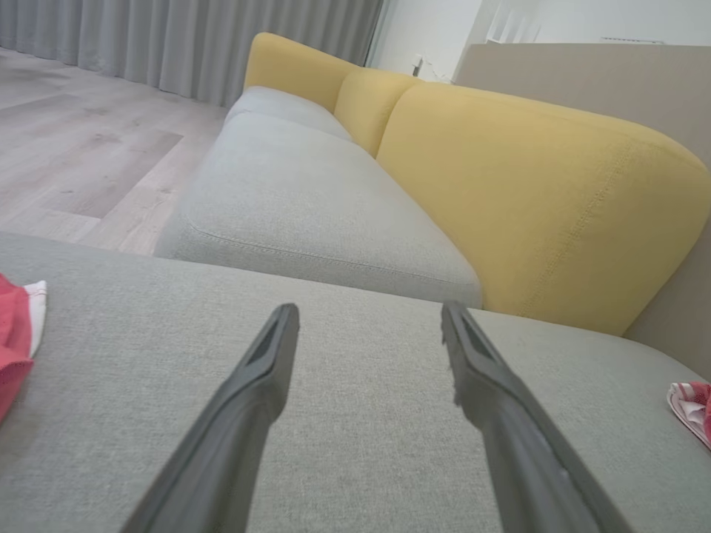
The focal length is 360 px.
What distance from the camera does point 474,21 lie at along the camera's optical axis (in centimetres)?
161.3

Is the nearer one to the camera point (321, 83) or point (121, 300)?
point (121, 300)

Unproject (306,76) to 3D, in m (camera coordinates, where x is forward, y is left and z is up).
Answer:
(2.527, 0.336, 1.303)

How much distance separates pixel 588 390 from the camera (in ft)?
1.167

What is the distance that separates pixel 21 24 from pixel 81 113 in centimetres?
180.8

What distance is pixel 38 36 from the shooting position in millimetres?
2836

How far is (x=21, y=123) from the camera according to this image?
1.531 meters

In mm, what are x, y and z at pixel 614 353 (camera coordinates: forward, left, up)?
(481, -362, -121)

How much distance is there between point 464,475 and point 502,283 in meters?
0.527

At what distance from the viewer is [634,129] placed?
575 mm

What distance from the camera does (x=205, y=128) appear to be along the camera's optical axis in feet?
8.086

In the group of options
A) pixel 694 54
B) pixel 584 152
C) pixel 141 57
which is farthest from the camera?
pixel 141 57

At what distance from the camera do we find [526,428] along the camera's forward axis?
0.063 m

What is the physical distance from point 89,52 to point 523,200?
12.274 ft

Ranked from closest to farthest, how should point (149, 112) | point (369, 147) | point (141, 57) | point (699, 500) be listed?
1. point (699, 500)
2. point (369, 147)
3. point (149, 112)
4. point (141, 57)

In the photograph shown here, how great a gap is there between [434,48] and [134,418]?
2249mm

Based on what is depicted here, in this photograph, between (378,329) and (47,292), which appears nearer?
(47,292)

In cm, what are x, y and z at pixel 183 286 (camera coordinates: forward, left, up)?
(32.3, 15.2, -1.7)

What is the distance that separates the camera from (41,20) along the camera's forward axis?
9.159ft

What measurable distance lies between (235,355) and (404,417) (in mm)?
128

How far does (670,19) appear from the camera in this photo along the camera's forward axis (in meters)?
1.043

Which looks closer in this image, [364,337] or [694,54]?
[364,337]

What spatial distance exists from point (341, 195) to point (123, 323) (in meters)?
0.522
